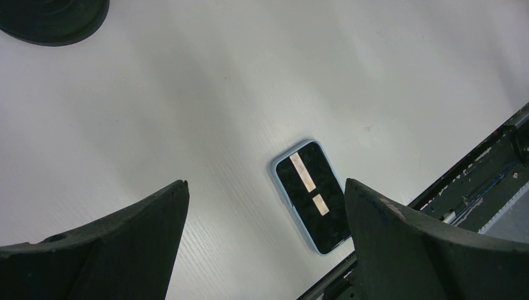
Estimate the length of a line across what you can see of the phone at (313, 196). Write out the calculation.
Actual span ≈ 14.9 cm
Edges: (290, 149), (338, 245)
Apparent span = √((338 - 290)² + (245 - 149)²) = 107 px
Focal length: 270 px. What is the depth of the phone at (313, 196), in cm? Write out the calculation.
Depth = focal length × actual span / apparent span = 270 × 14.9 / 107 = 37.6 cm
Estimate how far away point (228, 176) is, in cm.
32.5
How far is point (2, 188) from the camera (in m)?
0.26
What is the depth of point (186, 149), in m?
0.31
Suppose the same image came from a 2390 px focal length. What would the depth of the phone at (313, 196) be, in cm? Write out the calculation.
Depth = focal length × actual span / apparent span = 2390 × 14.9 / 107 = 332.8 cm
